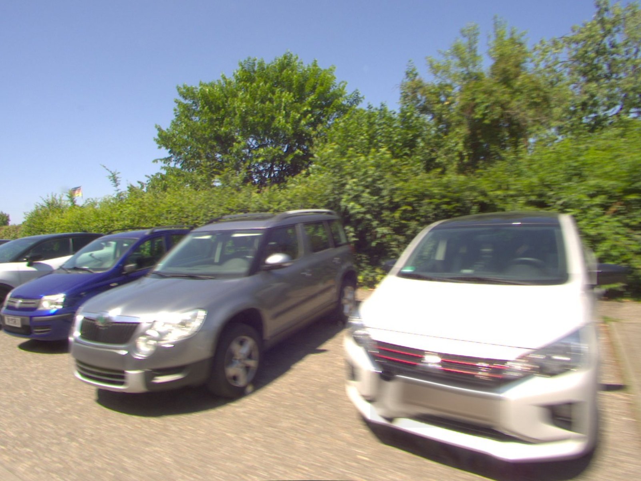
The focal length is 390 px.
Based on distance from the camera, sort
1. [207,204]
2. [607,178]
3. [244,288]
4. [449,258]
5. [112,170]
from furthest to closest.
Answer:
[112,170] > [207,204] > [607,178] > [449,258] > [244,288]

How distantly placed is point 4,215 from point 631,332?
32.2 m

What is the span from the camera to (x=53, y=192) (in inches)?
667

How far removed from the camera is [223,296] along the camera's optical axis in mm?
3466

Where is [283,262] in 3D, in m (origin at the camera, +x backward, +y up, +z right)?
(-4.12, -0.23, -0.39)

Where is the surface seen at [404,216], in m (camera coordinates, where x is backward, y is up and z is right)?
(-7.77, 0.45, 1.64)

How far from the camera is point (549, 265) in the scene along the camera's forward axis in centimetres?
389

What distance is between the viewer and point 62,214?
1583 centimetres

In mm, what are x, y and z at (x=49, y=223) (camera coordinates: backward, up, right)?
(-15706, 665, -11071)

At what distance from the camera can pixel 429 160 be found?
42.9 feet

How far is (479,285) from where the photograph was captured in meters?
2.96

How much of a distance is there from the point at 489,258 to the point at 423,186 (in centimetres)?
362

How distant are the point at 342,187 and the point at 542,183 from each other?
3.66 m

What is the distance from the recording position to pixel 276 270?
13.7 feet

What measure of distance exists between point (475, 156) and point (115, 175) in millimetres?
12424

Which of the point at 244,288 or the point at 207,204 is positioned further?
the point at 207,204

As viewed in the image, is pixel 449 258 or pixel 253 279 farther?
pixel 449 258

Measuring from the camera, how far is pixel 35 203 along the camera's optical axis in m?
16.8

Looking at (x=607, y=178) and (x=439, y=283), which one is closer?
(x=439, y=283)

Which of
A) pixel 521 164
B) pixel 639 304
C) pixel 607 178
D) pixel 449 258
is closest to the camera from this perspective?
pixel 449 258

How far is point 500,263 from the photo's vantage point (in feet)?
16.1

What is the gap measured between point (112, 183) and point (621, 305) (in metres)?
15.3

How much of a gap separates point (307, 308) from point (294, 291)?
1.74 feet
